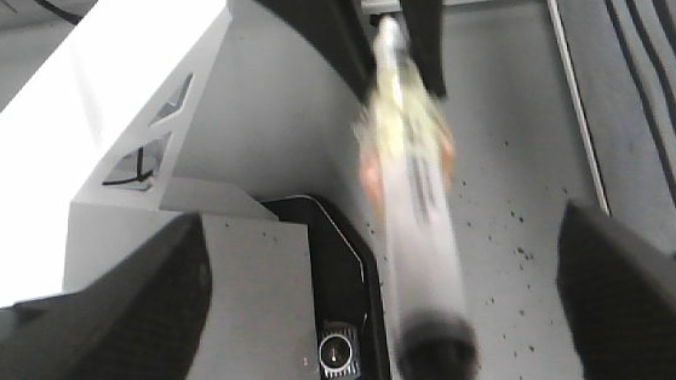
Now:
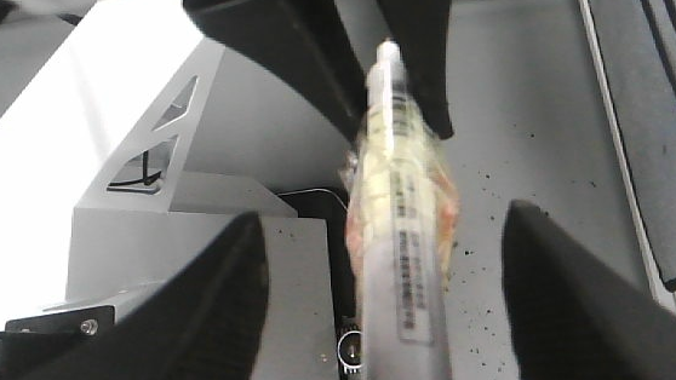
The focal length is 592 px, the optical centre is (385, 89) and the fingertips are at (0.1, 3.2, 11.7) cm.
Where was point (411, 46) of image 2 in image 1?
[414, 15]
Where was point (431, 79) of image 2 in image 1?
[430, 45]
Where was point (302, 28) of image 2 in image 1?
out of view
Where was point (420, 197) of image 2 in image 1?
[427, 136]
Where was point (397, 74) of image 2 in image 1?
[400, 42]
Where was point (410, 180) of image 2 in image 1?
[417, 123]
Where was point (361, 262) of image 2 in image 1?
[380, 182]
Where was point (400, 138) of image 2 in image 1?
[406, 91]
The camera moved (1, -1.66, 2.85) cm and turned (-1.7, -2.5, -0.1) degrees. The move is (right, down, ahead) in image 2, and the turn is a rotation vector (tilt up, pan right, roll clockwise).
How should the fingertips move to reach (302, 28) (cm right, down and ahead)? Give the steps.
In image 1: out of view, so can't triangulate
Estimated depth ≈ 12.6 cm
Right of the camera = (x − centre x) × depth ÷ focal length = (302 − 385) × 12.6 ÷ 592 = -1.8 cm
Down from the camera = (y − centre y) × depth ÷ focal length = (28 − 89) × 12.6 ÷ 592 = -1.3 cm
From the fingertips = (right, down, depth) − fingertips = (-1.8, -1.3, 12.6) − (0.1, 3.2, 11.7) = (-1.9, -4.5, 0.9) cm
Between the fingers? no
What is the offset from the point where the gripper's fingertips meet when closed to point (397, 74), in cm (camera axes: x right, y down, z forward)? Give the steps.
In image 1: (400, 42)
Lens distortion: small
With the camera's turn undone = (400, 42) rotated by (1.7, 2.5, 0.1) degrees = (426, 24)
Disparity in y = 24 − 74 = -50 px
Pixels from centre = 24 − 89 = -65 px
Depth = (focal length × move down − pixels from centre × move ahead) ÷ disparity = (592 × (-1.66) − (-65) × 2.85) ÷ (-50) = (-982.72 − (-185.25)) ÷ (-50) = -797.47 ÷ (-50) = 15.9 cm
Right of the camera = (x − centre x) × depth ÷ focal length = (397 − 385) × 15.9 ÷ 592 = 0.3 cm
Down from the camera = (y − centre y) × depth ÷ focal length = (74 − 89) × 15.9 ÷ 592 = -0.4 cm
From the fingertips = (right, down, depth) − fingertips = (0.3, -0.4, 15.9) − (0.1, 3.2, 11.7) = (0.2, -3.6, 4.2) cm
Between the fingers? no
